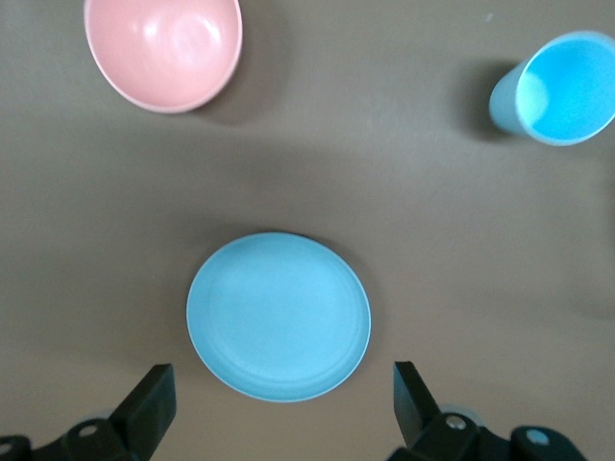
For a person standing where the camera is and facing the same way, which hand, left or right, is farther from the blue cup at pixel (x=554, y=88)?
Left.
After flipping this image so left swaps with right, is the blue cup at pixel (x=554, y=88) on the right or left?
Left.
